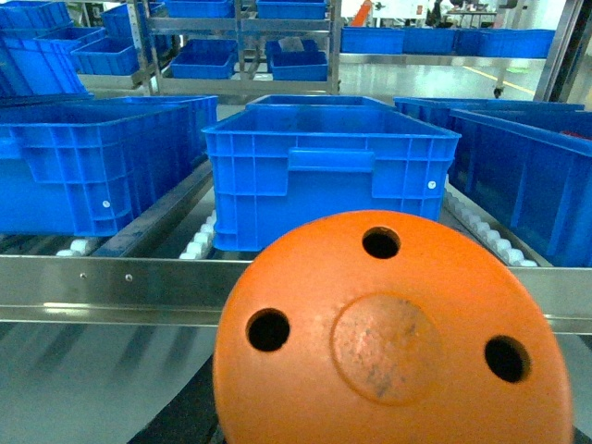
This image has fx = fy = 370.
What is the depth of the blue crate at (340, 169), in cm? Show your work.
Real size ≈ 29.6 cm
Endpoints: (215, 182), (452, 159)
Size in pixels = √((452 − 215)² + (182 − 159)²) = 238 px
Depth = focal length × real size ÷ size in pixels = 370 × 29.6 ÷ 238 = 46.0 cm
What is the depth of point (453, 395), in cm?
6.3
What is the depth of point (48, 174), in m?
0.51
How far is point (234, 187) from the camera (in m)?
0.47
